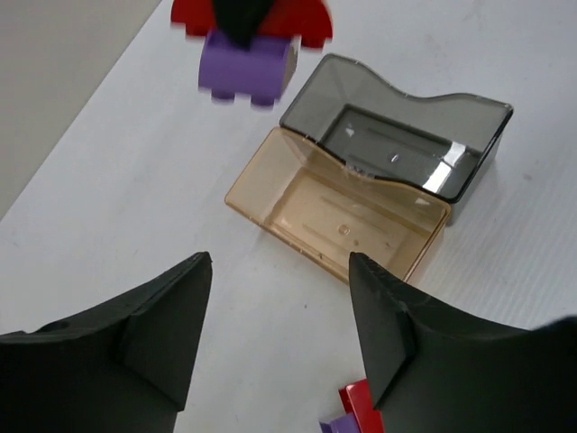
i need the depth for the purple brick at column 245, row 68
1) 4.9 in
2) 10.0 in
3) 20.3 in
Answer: 1) 4.9 in
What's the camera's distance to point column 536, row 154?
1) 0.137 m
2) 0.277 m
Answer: 2) 0.277 m
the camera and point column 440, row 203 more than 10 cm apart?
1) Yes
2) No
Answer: 1) Yes
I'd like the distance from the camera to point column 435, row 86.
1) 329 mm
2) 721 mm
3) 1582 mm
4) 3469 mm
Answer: 1) 329 mm
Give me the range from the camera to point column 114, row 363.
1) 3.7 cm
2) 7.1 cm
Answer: 2) 7.1 cm
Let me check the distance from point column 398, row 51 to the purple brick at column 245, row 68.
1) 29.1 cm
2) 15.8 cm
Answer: 1) 29.1 cm
